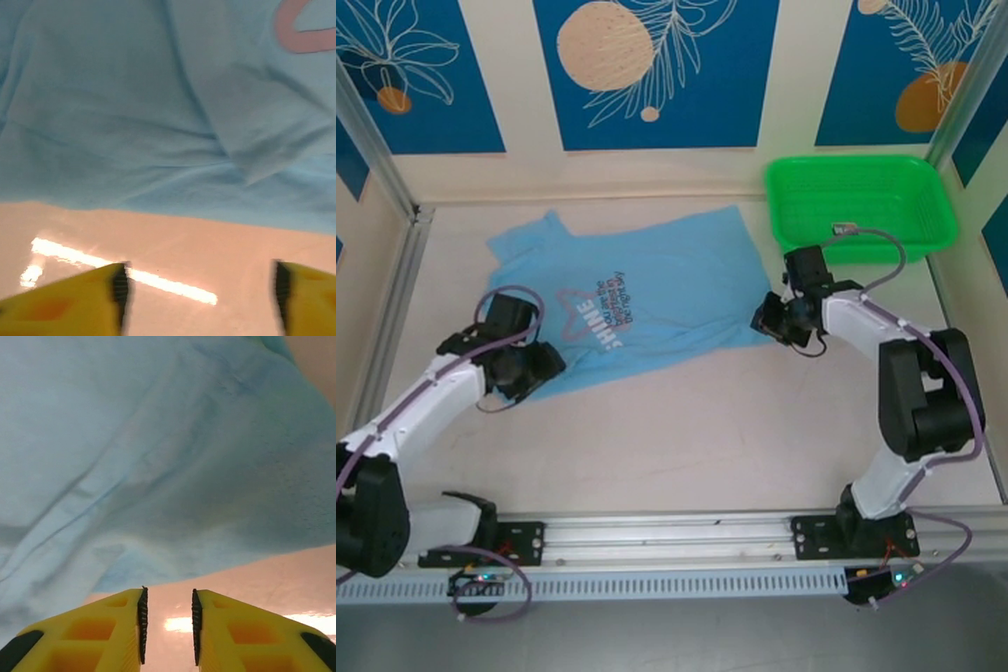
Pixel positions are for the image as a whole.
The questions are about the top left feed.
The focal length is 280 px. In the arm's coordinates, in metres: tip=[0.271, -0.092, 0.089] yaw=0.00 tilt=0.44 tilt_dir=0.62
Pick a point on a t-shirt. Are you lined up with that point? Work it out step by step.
T-shirt: pixel (146, 107)
Going straight down, the gripper lands at: (156, 213)
Error right in the picture ≈ -0.003 m
Error up in the picture ≈ 0.057 m
Picture right, in the arm's axes = (cos(yaw), sin(yaw)) = (cos(0.00), sin(0.00)) = (1.000, 0.000)
Picture up, in the arm's axes = (-sin(yaw), cos(yaw)) = (0.000, 1.000)
Move = error right × picture right + error up × picture up = -0.003 × (1.000, 0.000) + 0.057 × (0.000, 1.000) = (-0.003, 0.057) m
New position = tip + move = (0.271, -0.092) + (-0.003, 0.057) = (0.268, -0.035) m
Distance to move = √((-0.003)² + 0.057²) = 0.057 m
Lined up (within 0.02 m)? 0.057 ≥ 0.02, so no
